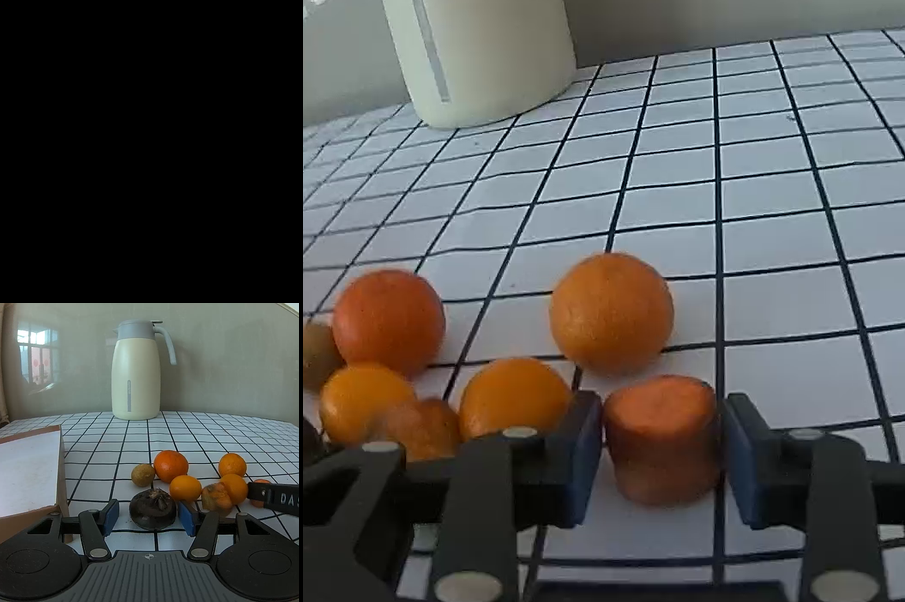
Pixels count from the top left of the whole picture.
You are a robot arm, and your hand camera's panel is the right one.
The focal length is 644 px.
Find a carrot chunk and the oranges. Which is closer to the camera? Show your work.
Carrot chunk: at (662, 433), depth ≈ 13.6 cm
Oranges: at (613, 311), depth ≈ 19.2 cm
Comparison: 13.6 < 19.2
Answer: carrot chunk
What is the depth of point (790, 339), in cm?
20.7
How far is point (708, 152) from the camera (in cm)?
33.8
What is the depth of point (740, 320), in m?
0.220
